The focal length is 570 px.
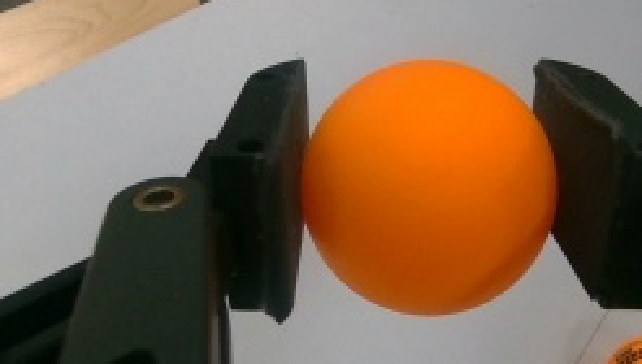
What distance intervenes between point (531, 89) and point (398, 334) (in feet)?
0.611

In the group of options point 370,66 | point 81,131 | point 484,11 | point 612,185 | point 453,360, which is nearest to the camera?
point 612,185

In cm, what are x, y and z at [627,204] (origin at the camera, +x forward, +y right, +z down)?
(7.8, 4.5, 0.3)

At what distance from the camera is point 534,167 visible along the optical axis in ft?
0.289

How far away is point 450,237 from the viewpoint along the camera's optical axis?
0.085 m

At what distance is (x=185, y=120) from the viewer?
0.311 m

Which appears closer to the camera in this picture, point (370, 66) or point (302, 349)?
point (302, 349)

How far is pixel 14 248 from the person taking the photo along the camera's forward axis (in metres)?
0.262

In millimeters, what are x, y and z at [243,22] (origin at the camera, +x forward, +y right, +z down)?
(367, -49, -103)

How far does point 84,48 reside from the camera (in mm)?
380

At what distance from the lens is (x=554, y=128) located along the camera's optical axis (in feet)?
0.323

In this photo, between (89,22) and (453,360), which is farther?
(89,22)

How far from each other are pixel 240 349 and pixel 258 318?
0.015 meters

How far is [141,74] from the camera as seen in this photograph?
0.333m

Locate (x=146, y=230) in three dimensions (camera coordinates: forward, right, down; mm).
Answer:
(72, -21, 6)

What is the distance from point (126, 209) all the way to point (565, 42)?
0.366m

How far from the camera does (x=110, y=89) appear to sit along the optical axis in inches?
12.80

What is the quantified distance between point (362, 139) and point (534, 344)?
0.188m

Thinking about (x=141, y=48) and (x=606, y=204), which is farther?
(x=141, y=48)

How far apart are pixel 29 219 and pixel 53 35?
167 millimetres

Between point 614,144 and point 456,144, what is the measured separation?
23 millimetres

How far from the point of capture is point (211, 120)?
1.022ft

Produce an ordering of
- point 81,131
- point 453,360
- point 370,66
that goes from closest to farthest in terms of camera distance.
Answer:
point 453,360 → point 81,131 → point 370,66
